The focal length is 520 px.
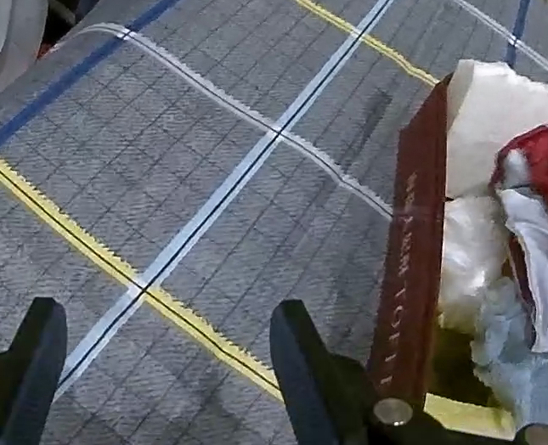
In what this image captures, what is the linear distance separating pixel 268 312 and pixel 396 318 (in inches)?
2.25

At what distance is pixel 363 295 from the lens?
9.71 inches

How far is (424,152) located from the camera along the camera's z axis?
10.02 inches

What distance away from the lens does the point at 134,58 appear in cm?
27.0

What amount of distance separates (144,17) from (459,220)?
0.210 metres

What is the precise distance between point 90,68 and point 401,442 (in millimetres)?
249

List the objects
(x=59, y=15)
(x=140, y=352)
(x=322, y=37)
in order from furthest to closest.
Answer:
(x=59, y=15) → (x=322, y=37) → (x=140, y=352)

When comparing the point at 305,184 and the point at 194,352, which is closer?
the point at 194,352

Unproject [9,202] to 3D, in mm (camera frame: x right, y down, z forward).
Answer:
(-120, -8, 216)

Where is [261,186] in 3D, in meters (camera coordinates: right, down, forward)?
(-0.006, -0.018, 0.256)

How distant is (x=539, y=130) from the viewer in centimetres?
21.2

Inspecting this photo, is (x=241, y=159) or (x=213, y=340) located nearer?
(x=213, y=340)

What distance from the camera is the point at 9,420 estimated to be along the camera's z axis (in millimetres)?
73

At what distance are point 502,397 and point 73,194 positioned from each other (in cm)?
21.0

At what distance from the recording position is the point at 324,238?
0.833ft

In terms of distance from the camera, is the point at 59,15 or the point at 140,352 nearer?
the point at 140,352

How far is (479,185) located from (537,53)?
0.221 meters

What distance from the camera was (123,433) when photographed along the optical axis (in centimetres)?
18.8

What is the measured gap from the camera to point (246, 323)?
0.225m

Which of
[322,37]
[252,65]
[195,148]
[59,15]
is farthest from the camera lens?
[59,15]

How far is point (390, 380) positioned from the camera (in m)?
0.207

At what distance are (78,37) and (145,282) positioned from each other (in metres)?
0.160

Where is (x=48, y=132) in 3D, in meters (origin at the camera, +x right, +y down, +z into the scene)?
(-0.110, -0.044, 0.237)
